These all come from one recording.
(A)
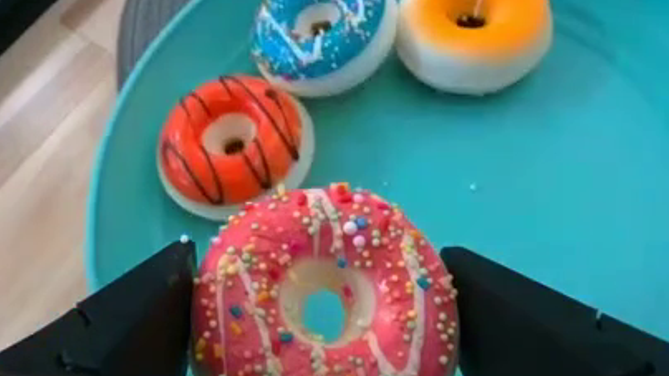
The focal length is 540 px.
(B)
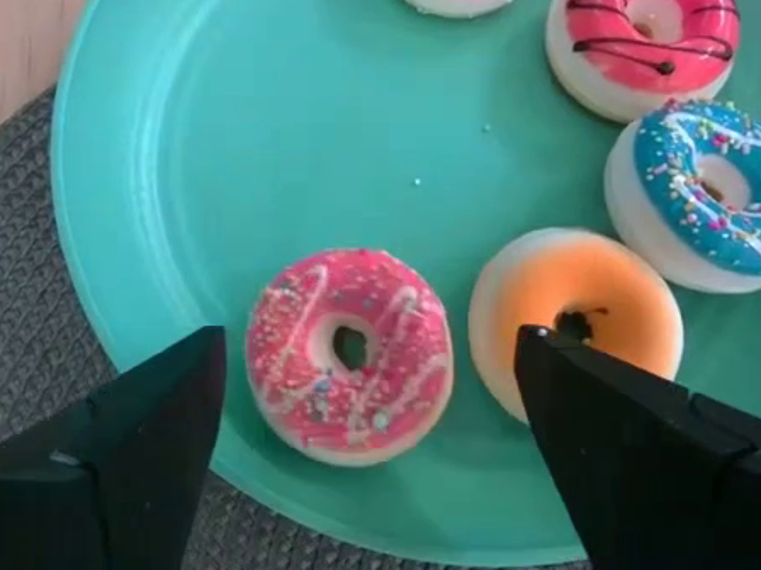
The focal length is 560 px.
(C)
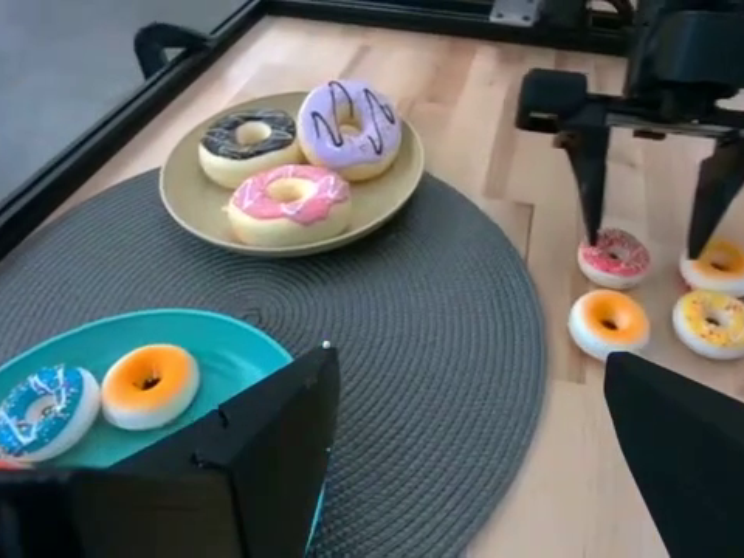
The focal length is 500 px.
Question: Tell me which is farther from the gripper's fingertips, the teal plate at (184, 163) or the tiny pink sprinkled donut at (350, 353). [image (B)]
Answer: The teal plate.

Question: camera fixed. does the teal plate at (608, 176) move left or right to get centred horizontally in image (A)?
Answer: Left.

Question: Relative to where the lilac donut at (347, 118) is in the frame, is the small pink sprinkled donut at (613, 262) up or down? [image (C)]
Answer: Down.

